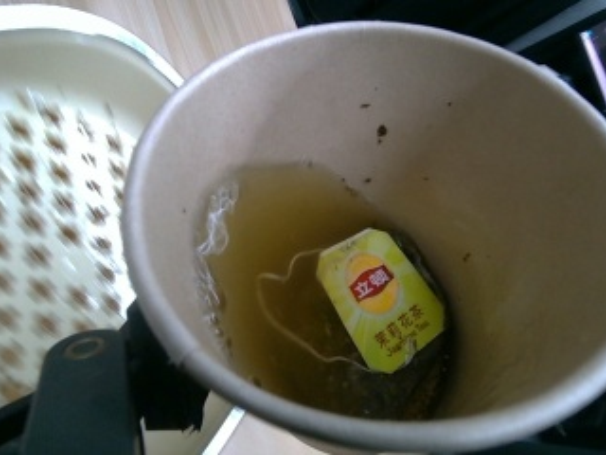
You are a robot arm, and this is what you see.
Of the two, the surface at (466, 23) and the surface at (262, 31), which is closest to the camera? I'd say the surface at (262, 31).
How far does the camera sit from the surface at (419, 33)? 8.7 cm or so.
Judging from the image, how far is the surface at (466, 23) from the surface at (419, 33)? That's roughly 195.4 cm.
